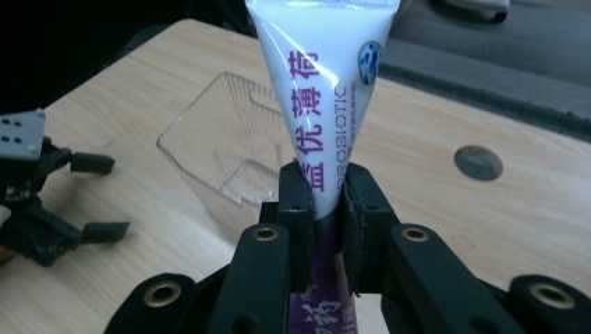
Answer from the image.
Along the viewing direction, how far away is the spot at pixel (186, 56) in centimetres? Just the number. 49.8
Along the viewing direction, how far away is the spot at pixel (324, 74) in centimetres? Just the number. 7.5
Along the viewing direction, how far away is the spot at pixel (534, 265) in centimetres? Just the number. 26.6
Along the viewing direction, how far away is the spot at pixel (473, 249) in centimetres? Just the number. 27.8
Along the viewing direction, how far away is the spot at pixel (528, 46) in centimetres? Just the number. 136.9
Along the viewing direction, how far away is the spot at pixel (527, 240) in centimetres? Just the number. 27.9
How far is the spot at pixel (542, 233) from me, looking through this camera in centimetres? Just the number. 28.2
